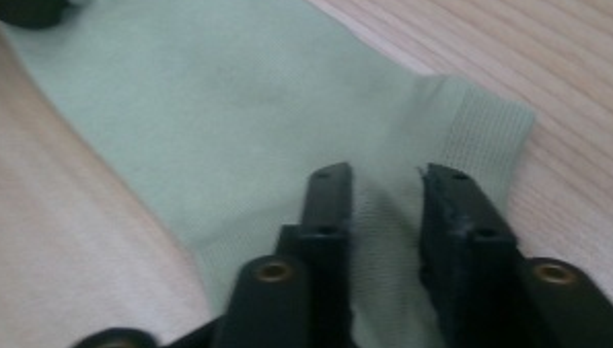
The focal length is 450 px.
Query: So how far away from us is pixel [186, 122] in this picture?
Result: ~12 cm.
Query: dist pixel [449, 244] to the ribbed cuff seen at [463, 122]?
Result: ~4 cm.
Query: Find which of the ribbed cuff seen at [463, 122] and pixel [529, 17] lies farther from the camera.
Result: Pixel [529, 17].
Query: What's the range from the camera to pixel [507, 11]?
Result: ~14 cm.
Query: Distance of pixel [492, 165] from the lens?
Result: ~10 cm.
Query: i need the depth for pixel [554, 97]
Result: ~12 cm.
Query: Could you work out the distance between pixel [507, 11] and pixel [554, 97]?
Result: ~3 cm.
